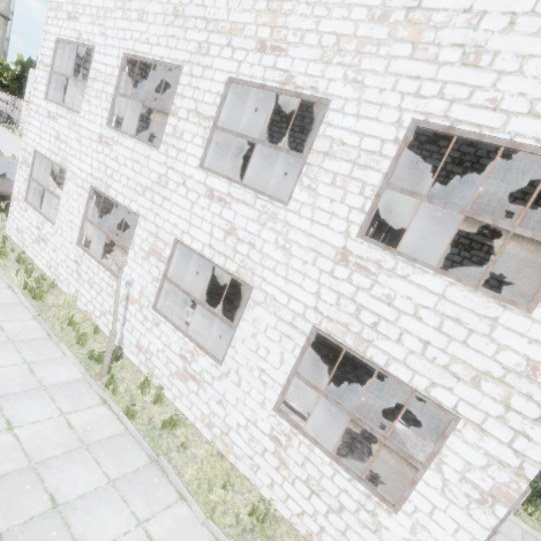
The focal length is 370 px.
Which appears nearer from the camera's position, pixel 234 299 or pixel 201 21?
pixel 201 21

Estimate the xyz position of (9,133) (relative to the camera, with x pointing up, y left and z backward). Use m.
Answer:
(16.30, 31.27, -43.70)

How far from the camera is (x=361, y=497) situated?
21.5ft

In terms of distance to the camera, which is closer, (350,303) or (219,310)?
(350,303)

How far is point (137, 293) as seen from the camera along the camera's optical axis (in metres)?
10.4

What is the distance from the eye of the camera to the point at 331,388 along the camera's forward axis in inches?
515

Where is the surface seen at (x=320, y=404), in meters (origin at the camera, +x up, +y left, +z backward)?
(-4.32, -1.57, -11.65)

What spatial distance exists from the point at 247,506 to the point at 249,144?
17.3 m

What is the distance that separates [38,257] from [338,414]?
40.6 ft

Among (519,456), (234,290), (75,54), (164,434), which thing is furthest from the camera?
(234,290)

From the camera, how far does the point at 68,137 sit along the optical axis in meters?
12.7

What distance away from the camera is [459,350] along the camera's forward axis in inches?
231

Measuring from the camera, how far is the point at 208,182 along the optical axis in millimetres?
8987

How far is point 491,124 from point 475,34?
1425 millimetres

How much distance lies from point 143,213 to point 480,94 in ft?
26.5

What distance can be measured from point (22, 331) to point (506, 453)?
11134mm

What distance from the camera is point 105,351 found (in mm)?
9510

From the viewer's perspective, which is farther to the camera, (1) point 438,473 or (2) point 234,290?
(2) point 234,290

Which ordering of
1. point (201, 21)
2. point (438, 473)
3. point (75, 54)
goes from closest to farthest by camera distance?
point (438, 473), point (201, 21), point (75, 54)

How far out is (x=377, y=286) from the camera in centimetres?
662

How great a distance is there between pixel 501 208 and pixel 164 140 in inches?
461

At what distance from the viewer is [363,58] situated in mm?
6988

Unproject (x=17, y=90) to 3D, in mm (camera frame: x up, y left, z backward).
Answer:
(24977, 35401, -51515)
